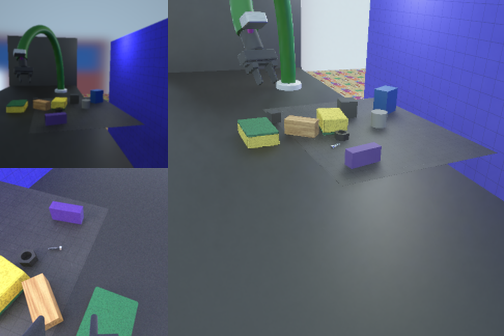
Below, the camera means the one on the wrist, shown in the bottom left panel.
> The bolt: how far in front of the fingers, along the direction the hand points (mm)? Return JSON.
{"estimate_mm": 191}
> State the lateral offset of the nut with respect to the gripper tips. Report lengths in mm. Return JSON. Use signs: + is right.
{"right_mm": -124}
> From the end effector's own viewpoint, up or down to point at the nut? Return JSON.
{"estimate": "up"}
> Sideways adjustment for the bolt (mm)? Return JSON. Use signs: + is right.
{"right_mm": -65}
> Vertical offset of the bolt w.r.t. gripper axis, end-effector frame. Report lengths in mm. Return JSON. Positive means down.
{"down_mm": -64}
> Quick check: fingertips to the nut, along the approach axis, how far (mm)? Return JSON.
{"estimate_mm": 178}
